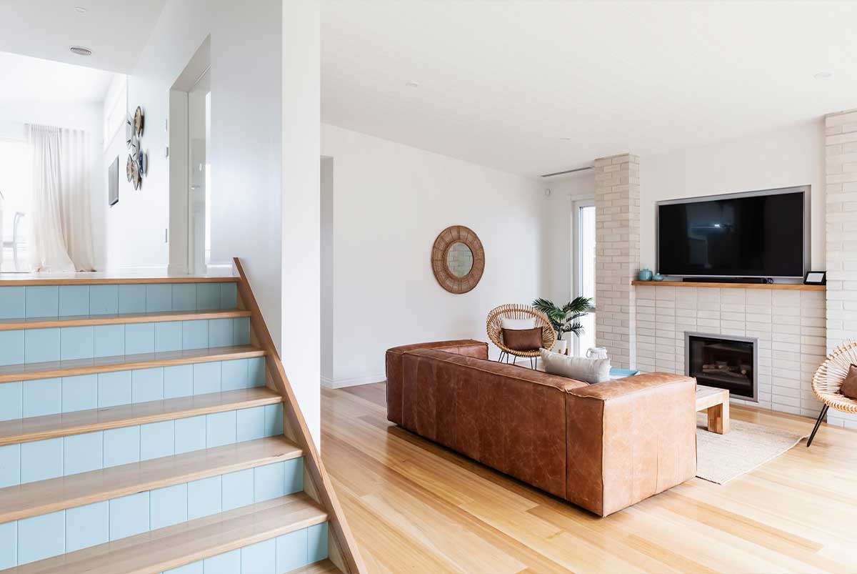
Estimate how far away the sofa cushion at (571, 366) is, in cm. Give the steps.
Edge pixels: (541, 362), (610, 371)
True size ~ 39.7 cm
Apparent size = sqrt((610 - 541)**2 + (371 - 362)**2) = 70 px
Focal length ~ 520 px
Depth = focal length * true size / apparent size = 520 * 39.7 / 70 = 294.9 cm
